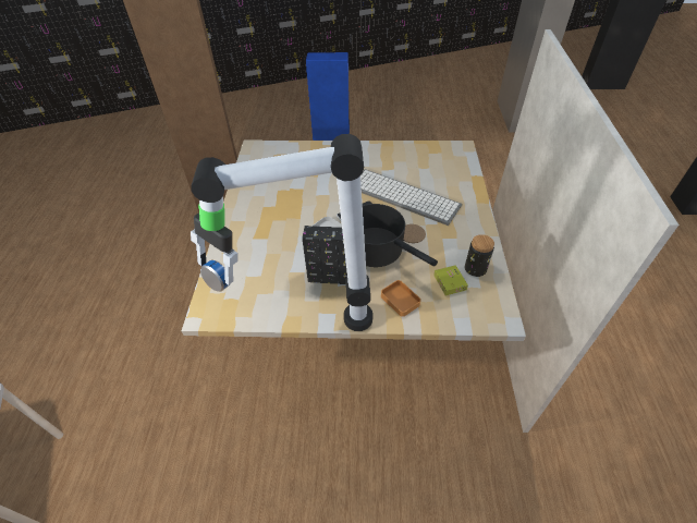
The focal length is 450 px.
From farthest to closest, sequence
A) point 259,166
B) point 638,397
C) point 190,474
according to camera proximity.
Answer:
point 638,397 > point 190,474 > point 259,166

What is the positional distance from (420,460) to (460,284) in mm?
808

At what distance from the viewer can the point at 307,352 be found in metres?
2.15

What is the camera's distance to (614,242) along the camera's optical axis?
1.20 meters

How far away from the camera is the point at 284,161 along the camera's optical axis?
94.3cm

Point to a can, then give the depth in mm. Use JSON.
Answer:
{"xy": [214, 276], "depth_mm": 1187}

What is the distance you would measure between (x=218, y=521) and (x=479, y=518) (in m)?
0.97

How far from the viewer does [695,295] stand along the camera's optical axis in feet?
7.63

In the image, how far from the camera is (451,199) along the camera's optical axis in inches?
68.90

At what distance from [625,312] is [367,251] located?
156.5cm

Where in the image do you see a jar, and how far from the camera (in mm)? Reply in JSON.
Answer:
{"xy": [479, 255], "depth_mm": 1428}

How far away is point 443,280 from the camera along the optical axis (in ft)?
4.81

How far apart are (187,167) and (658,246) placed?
6.947 ft

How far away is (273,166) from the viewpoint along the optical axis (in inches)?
37.20

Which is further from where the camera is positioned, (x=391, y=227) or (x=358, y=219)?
(x=391, y=227)

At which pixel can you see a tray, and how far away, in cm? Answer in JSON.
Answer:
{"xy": [400, 298], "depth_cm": 145.3}

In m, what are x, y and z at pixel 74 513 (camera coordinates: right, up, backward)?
(-1.034, -0.952, -1.705)

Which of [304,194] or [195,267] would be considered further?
[195,267]

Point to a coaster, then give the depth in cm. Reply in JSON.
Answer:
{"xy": [414, 233], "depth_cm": 164.5}

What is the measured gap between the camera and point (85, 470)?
5.935ft

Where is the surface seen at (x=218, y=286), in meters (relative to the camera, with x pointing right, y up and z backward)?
(-0.347, -0.065, -1.203)
